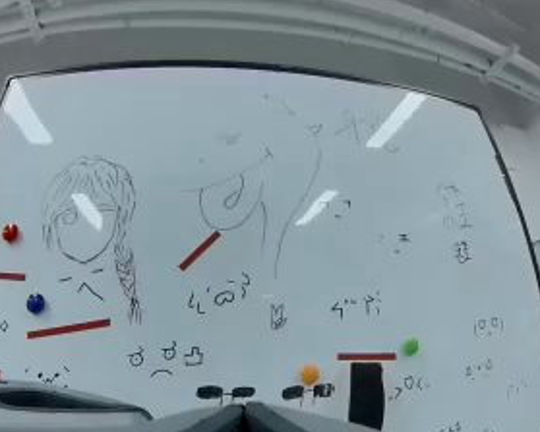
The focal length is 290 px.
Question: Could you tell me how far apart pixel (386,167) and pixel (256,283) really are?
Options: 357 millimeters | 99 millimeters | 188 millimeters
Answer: 357 millimeters

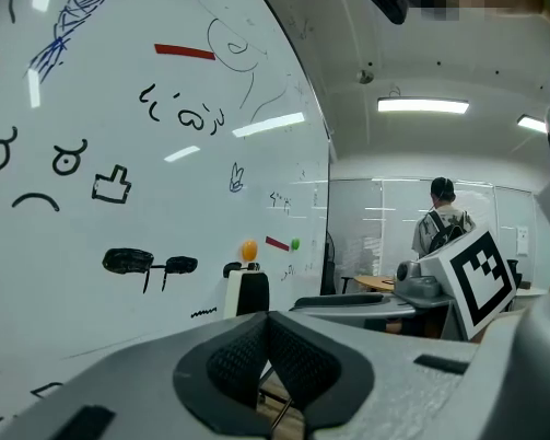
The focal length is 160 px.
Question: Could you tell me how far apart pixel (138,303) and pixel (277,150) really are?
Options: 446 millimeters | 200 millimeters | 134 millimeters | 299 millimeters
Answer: 299 millimeters

